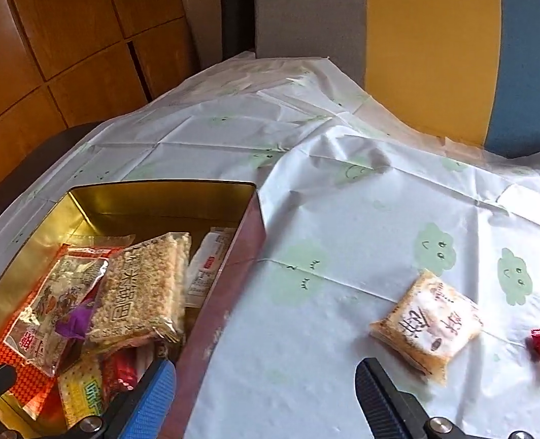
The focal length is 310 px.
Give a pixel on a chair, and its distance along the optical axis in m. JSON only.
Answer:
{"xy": [434, 39], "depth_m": 0.657}

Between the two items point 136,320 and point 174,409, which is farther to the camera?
point 136,320

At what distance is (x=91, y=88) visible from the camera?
3.094 feet

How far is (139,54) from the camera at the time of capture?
1.085 metres

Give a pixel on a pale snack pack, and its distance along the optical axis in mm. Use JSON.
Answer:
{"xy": [429, 323], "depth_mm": 194}

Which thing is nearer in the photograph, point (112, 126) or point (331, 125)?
point (331, 125)

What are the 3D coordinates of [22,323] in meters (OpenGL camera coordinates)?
(-0.284, -0.103, -0.258)

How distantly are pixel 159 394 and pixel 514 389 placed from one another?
25.3cm

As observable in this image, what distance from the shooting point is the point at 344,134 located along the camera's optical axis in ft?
1.424

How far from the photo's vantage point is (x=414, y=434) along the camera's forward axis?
60mm

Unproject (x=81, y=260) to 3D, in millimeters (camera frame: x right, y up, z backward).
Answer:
(-214, -38, -307)

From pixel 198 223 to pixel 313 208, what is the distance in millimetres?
121

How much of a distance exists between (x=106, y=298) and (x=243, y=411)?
138 millimetres

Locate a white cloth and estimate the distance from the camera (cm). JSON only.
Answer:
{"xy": [373, 237], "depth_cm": 28.5}

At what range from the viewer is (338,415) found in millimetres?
175

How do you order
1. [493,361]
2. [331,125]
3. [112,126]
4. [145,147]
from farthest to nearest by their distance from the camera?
[112,126], [145,147], [331,125], [493,361]

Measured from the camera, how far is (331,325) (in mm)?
226

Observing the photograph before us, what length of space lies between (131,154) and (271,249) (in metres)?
0.356

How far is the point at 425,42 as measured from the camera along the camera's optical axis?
2.219ft

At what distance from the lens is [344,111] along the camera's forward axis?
1.929ft

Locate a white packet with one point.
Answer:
(211, 268)
